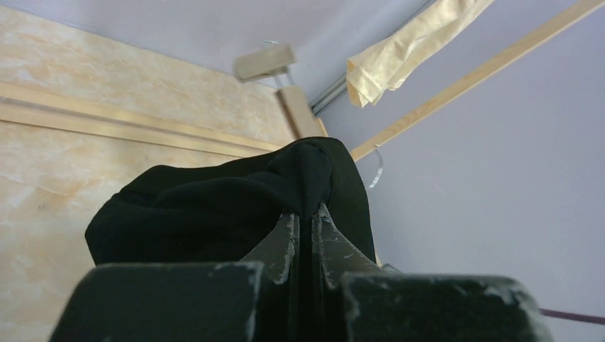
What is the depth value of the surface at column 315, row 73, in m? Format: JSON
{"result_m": 0.742}
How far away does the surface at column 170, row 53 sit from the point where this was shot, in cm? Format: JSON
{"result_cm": 51.8}
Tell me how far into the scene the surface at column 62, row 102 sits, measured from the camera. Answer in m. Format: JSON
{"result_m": 0.338}
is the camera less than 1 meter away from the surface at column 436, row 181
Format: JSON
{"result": true}
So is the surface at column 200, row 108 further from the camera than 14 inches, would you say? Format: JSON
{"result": true}
